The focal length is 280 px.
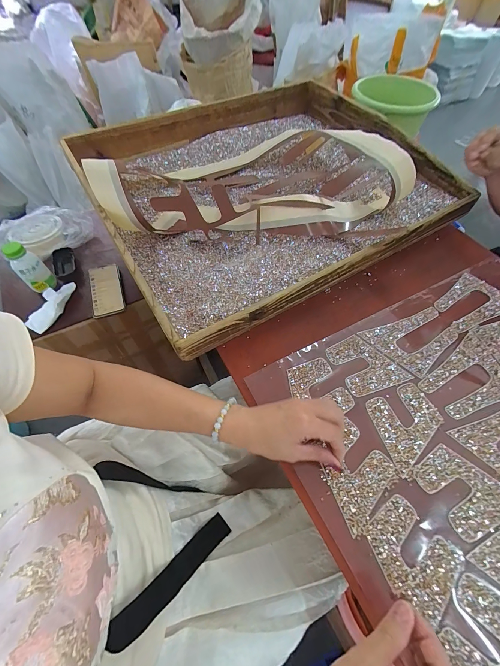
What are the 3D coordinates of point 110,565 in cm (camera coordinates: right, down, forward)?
(-12.2, 20.3, 24.7)

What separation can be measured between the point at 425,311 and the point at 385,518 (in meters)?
0.339

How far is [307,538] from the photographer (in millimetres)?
405

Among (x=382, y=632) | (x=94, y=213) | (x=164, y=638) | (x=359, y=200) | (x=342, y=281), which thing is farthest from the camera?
(x=94, y=213)

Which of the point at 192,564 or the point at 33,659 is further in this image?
the point at 192,564

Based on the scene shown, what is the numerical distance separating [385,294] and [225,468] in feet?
1.408

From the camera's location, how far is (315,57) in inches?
57.14

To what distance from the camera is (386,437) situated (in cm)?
38.4

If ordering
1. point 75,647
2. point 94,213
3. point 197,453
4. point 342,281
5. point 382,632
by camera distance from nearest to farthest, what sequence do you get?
point 75,647, point 382,632, point 197,453, point 342,281, point 94,213

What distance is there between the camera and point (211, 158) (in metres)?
0.730

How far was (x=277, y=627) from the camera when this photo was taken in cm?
35.4

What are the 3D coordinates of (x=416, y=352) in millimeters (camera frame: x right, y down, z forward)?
(267, 31, 454)

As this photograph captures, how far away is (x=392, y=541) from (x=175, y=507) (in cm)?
27.9

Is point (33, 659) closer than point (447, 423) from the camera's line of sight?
Yes

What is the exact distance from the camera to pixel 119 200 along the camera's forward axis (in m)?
0.479

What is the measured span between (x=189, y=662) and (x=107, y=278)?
0.728 meters

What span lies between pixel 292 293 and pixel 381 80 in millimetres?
1149

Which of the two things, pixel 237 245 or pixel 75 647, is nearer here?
pixel 75 647

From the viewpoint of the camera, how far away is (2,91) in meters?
1.166

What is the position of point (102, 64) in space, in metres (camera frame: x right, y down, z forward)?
(-0.782, -1.427, 1.500)

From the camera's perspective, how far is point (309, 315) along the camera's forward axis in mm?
497

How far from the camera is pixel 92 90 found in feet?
5.847

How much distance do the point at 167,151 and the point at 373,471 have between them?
0.827m
